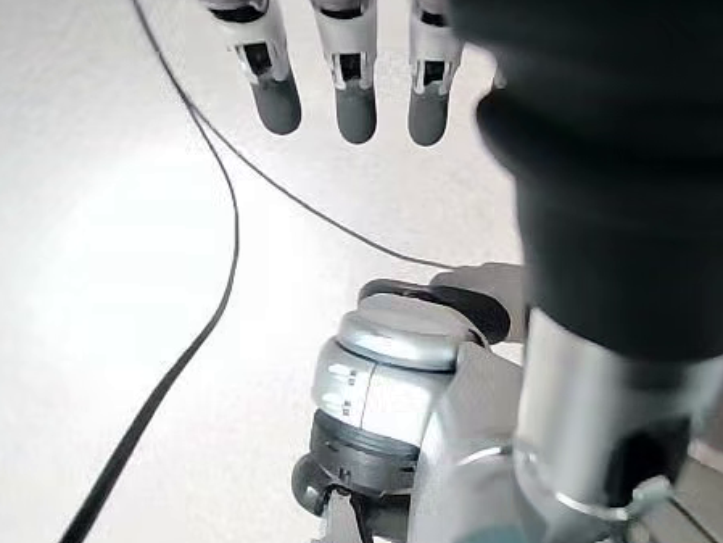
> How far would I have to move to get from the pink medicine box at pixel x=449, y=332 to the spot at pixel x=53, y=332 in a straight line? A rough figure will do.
I can't spot any pink medicine box.
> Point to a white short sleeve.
There isn't a white short sleeve in this view.
> What's the camera depth reading for the pale floor at pixel x=53, y=248? A rough figure will do.
63 centimetres.
> What is the distance between the camera and the spot at pixel x=68, y=163? A rough figure will do.
63 centimetres.
